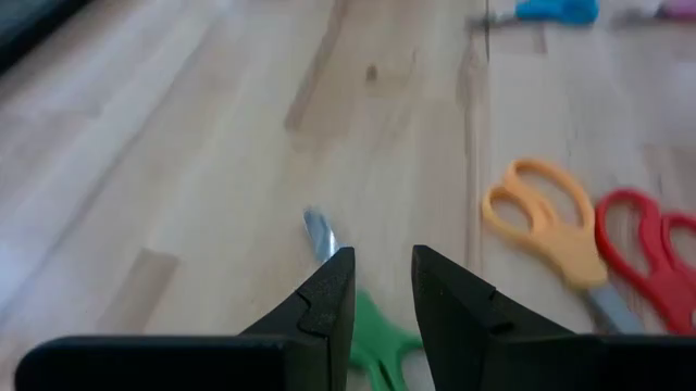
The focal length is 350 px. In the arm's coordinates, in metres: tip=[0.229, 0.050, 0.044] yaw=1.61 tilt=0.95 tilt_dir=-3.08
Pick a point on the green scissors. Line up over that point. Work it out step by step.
Green scissors: at (383, 342)
Spot straight below the gripper: (379, 314)
Offset right in the image ~ 0.002 m
Offset up in the image ~ -0.012 m
Image right, in the arm's axes = (cos(yaw), sin(yaw)) = (cos(1.61), sin(1.61)) = (-0.039, 0.999)
Image up, in the arm's axes = (-sin(yaw), cos(yaw)) = (-0.999, -0.039)
Move = offset right * image right + offset up * image up = 0.002 * (-0.039, 0.999) + (-0.012) * (-0.999, -0.039) = (0.012, 0.002) m
Target = tip + move = (0.229, 0.050) + (0.012, 0.002) = (0.241, 0.052) m
Length of the move = sqrt(0.012**2 + 0.002**2) = 0.012 m
Already lined up (within 0.02 m)? 0.012 < 0.02, so yes
